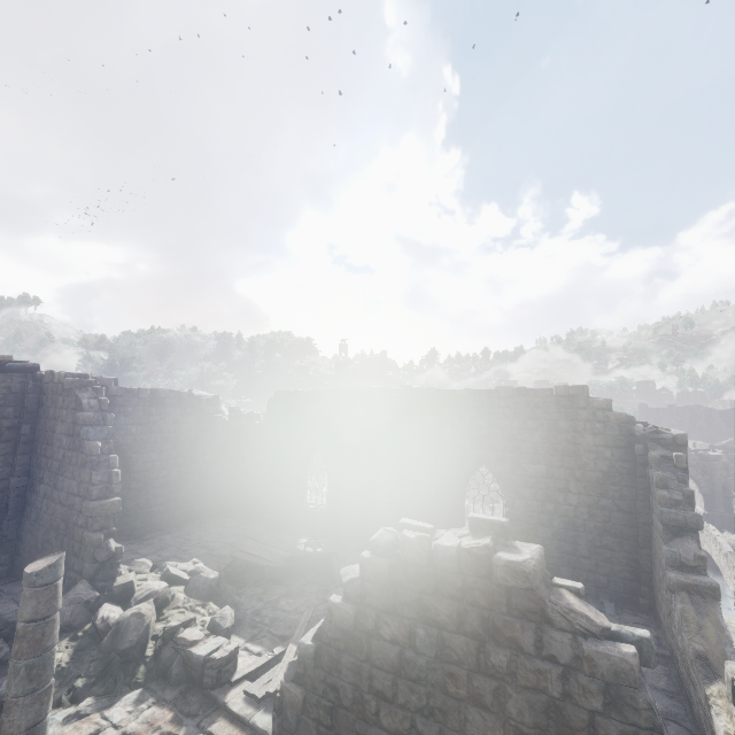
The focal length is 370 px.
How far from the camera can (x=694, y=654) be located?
265 inches

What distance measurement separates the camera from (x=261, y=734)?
6.58 m

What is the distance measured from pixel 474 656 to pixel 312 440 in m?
14.3

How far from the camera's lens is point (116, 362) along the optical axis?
7506cm

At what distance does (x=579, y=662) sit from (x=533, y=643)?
510 mm

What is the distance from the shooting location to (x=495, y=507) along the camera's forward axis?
3731 centimetres

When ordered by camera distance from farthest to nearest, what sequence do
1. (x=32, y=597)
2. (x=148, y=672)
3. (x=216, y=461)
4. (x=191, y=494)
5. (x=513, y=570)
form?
(x=216, y=461)
(x=191, y=494)
(x=148, y=672)
(x=32, y=597)
(x=513, y=570)

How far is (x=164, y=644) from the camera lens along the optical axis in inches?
326

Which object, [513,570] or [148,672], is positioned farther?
[148,672]

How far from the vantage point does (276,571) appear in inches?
521

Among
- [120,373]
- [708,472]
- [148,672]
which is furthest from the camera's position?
[120,373]

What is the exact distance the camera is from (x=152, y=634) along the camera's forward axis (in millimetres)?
8812

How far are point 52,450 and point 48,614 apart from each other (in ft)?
27.7

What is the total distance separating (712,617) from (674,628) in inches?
48.1

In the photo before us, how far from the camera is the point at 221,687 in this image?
756 cm

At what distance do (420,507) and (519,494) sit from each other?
407 centimetres

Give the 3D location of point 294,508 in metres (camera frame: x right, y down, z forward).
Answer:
(-3.74, 7.21, 18.83)

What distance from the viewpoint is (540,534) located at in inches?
518

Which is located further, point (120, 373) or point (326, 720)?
point (120, 373)

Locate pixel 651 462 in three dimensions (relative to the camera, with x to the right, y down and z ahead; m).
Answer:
(8.40, 2.80, 10.86)

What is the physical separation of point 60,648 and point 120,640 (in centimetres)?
137

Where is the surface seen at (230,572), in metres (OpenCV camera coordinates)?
(-4.66, 6.96, 12.48)

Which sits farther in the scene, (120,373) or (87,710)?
(120,373)
